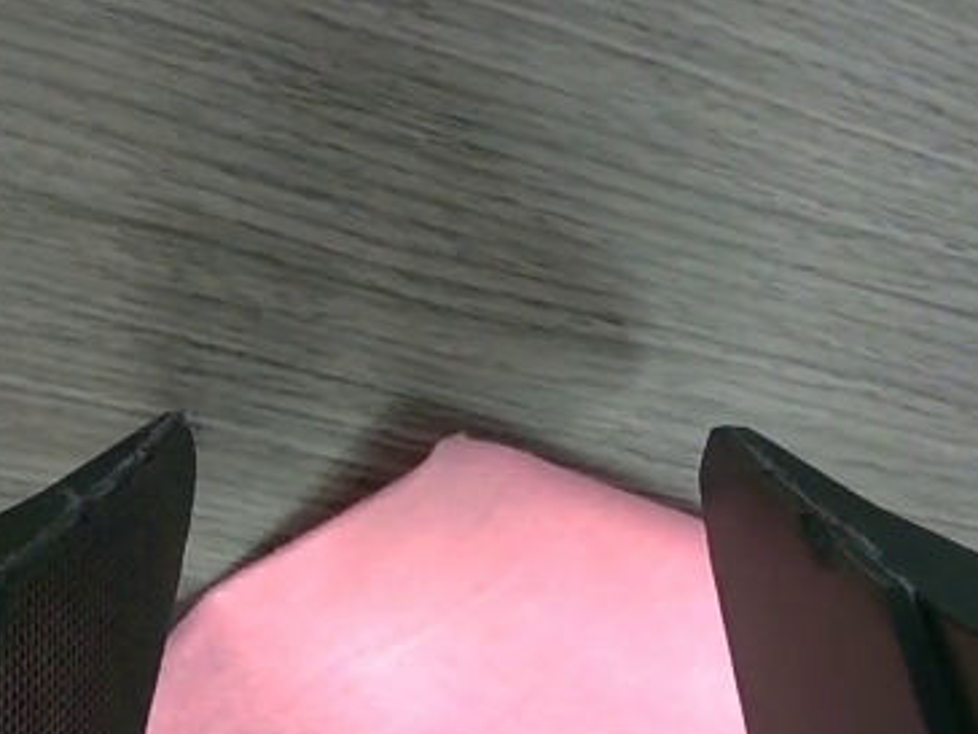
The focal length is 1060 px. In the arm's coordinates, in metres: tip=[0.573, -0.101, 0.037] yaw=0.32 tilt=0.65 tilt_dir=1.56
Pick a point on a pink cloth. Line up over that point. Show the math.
Pink cloth: at (452, 724)
Spot straight below the gripper: (437, 403)
Offset right in the picture ≈ 0.002 m
Offset up in the picture ≈ -0.060 m
Picture right, in the arm's axes = (cos(yaw), sin(yaw)) = (cos(0.32), sin(0.32)) = (0.949, 0.315)
Picture up, in the arm's axes = (-sin(yaw), cos(yaw)) = (-0.315, 0.949)
Move = offset right · picture right + offset up · picture up = 0.002 · (0.949, 0.315) + (-0.060) · (-0.315, 0.949) = (0.021, -0.056) m
Goal = tip + move = (0.573, -0.101) + (0.021, -0.056) = (0.594, -0.157) m
Length of the move = √(0.021² + (-0.056)²) = 0.060 m
Lined up before moving (within 0.02 m)? 0.060 ≥ 0.02, so no
